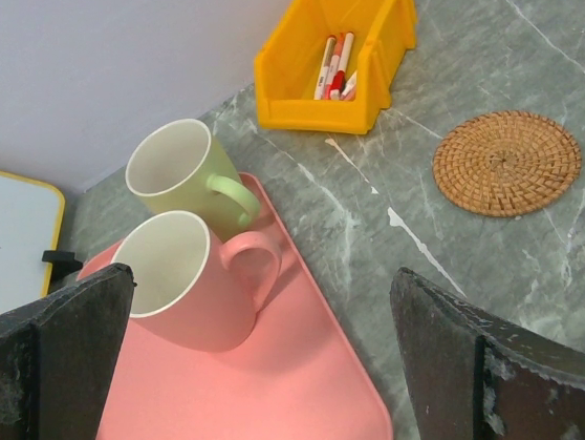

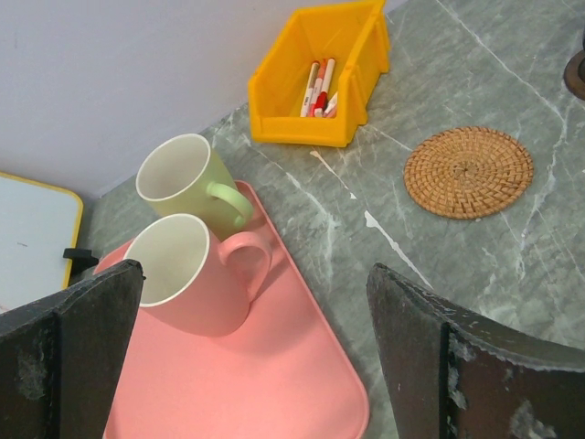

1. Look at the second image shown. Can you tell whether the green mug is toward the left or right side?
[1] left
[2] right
1
